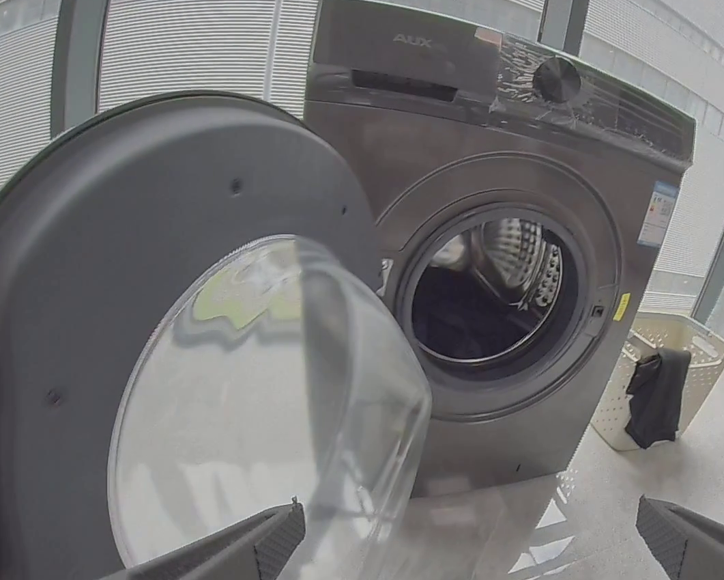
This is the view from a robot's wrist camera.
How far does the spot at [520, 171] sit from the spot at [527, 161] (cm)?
My estimate is 1.6 cm.
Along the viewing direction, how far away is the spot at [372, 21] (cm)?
It's roughly 34.7 cm from the lens.
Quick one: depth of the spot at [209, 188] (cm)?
Looks like 17.2 cm.
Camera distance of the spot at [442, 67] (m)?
Approximately 0.363 m.
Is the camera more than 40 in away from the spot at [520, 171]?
No
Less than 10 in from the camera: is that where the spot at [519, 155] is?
No
